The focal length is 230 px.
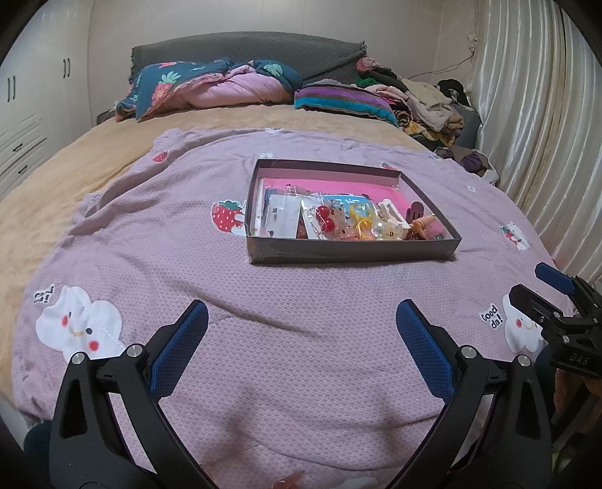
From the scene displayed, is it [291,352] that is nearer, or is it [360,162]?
[291,352]

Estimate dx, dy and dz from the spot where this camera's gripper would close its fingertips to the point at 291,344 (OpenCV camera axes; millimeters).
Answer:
(-8, 59, 61)

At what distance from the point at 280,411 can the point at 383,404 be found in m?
0.087

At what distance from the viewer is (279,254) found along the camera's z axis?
26.0 centimetres

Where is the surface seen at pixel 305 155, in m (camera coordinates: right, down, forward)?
(0.011, -0.201, 0.527)

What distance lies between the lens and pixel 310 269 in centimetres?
26.5

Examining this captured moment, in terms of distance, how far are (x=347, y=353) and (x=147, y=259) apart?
24.9cm

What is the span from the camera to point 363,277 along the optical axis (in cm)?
26.2

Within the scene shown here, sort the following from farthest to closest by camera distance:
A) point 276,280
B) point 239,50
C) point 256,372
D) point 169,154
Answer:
point 239,50, point 169,154, point 276,280, point 256,372

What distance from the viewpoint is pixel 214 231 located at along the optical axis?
0.296m

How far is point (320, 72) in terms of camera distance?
165.4 cm

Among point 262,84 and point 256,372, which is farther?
point 262,84

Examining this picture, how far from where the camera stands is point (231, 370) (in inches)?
6.51

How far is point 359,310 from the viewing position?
22.7cm

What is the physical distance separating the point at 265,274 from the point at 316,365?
0.113m

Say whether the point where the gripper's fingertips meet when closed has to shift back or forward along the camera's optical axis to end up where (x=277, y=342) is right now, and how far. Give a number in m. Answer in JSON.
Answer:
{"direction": "forward", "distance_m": 0.061}

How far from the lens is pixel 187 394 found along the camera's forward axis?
141 millimetres

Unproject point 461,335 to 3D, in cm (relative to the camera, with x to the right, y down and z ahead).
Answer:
(19.0, 11.3, 20.8)

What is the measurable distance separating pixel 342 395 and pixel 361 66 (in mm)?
2279

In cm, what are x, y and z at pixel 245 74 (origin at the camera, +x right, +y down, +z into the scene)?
(-32.3, -97.4, 108.5)

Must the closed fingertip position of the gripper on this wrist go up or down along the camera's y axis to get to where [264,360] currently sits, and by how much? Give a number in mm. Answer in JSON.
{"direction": "down", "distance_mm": 68}

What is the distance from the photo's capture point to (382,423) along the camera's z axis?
0.450 ft

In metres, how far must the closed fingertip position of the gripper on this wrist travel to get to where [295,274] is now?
0.125

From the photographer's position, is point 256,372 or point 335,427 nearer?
point 335,427

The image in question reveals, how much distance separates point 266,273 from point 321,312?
0.075 meters

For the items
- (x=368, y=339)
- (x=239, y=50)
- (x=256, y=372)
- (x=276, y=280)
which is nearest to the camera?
(x=256, y=372)

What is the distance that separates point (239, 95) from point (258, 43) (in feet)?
3.216
